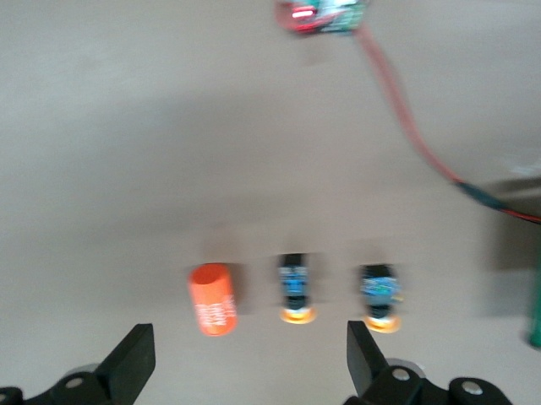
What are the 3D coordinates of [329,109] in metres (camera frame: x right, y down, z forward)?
(0.056, -0.096, 0.325)

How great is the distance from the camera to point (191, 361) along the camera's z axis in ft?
1.62

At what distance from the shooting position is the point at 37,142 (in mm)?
365

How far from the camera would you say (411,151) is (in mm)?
335

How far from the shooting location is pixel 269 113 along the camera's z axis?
1.088ft

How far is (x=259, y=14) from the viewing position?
29.5cm

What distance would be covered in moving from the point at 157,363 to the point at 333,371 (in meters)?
0.27

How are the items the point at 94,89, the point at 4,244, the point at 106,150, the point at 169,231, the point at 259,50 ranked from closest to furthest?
1. the point at 259,50
2. the point at 94,89
3. the point at 106,150
4. the point at 169,231
5. the point at 4,244

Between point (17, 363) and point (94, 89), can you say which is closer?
point (94, 89)

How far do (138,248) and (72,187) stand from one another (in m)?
0.10

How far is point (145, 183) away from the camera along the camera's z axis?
1.232 feet

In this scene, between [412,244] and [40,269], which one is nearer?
[412,244]

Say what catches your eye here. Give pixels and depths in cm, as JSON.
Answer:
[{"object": "small circuit board", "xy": [325, 16], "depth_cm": 28.2}]

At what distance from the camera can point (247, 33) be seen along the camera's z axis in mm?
302

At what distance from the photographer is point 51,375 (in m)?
0.54

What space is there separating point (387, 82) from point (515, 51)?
4.37 inches

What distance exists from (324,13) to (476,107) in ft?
0.56

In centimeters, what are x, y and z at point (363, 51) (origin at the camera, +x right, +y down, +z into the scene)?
(8.4, -14.3, 30.1)
